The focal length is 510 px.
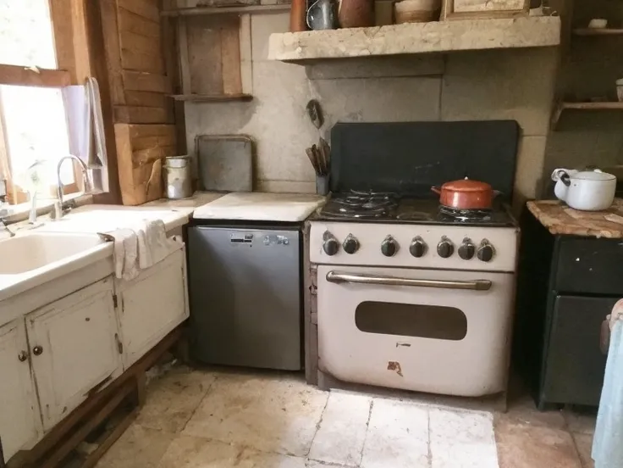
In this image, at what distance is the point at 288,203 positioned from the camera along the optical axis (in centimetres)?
242

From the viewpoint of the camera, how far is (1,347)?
1.36 m

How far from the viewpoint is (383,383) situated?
2207mm

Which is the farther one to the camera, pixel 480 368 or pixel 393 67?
pixel 393 67

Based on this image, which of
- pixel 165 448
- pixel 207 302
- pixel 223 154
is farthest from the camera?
pixel 223 154

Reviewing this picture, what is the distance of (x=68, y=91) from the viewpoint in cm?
230

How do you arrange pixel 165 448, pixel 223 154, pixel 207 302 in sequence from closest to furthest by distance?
pixel 165 448, pixel 207 302, pixel 223 154

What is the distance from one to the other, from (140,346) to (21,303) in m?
0.68

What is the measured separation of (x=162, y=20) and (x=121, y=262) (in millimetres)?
1543

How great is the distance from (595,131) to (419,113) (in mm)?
829

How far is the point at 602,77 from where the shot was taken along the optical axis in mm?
2375

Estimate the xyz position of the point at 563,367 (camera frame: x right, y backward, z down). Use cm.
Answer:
(100, -202, 53)

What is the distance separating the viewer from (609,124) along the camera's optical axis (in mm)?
2408

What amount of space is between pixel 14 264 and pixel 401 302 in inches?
58.4

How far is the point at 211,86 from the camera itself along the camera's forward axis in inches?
110

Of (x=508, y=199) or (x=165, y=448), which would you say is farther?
(x=508, y=199)

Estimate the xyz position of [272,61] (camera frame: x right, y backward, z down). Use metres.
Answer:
(-0.20, -2.67, -0.90)

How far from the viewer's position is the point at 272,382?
2.39m

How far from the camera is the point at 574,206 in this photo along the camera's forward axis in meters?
2.10

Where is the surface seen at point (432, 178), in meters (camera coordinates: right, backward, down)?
(0.60, -2.55, -0.28)

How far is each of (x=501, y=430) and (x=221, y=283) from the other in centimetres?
133

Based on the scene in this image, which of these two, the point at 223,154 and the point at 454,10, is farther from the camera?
the point at 223,154

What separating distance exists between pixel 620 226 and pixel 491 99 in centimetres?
90
